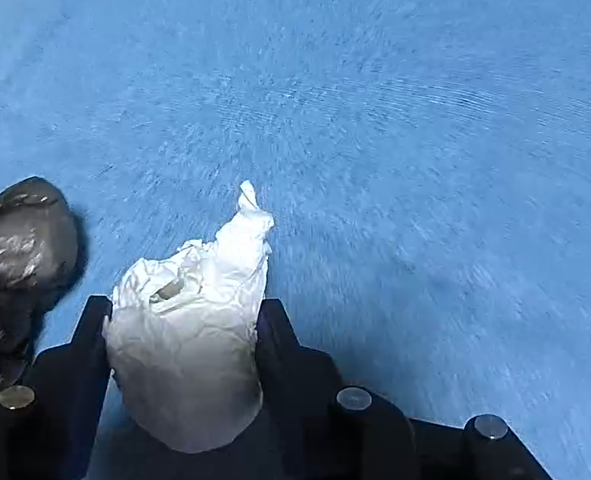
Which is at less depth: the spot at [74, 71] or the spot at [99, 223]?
The spot at [99, 223].

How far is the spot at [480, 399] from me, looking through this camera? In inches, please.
5.2 in.

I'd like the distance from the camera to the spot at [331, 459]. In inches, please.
2.9 in.

